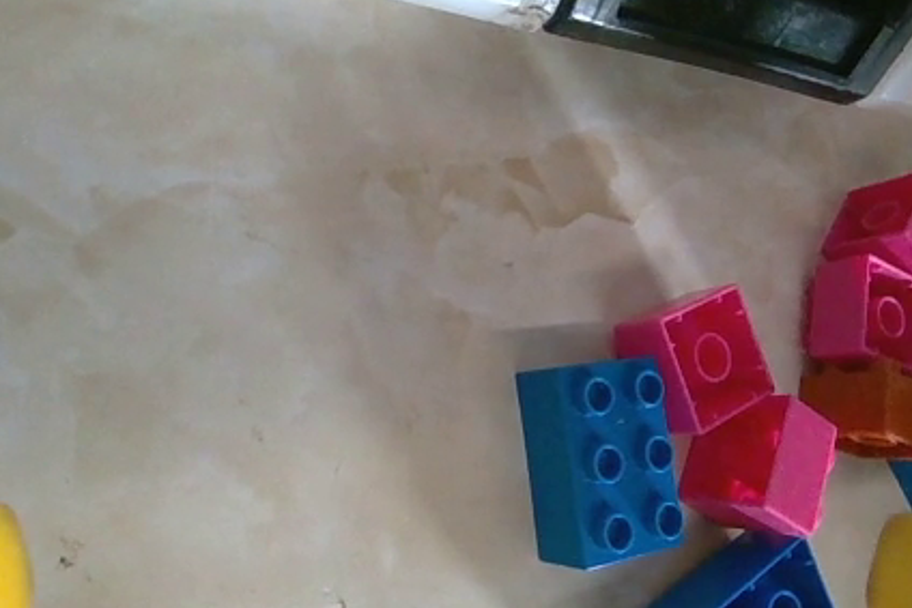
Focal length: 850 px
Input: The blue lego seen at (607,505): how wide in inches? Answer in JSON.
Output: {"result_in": 1.4}
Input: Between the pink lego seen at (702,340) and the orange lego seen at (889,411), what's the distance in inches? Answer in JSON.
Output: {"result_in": 2.5}
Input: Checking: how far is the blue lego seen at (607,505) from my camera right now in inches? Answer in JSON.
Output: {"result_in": 8.0}
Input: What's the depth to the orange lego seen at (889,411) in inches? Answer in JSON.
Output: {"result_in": 9.4}
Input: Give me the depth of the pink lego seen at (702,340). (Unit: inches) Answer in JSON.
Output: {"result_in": 8.8}
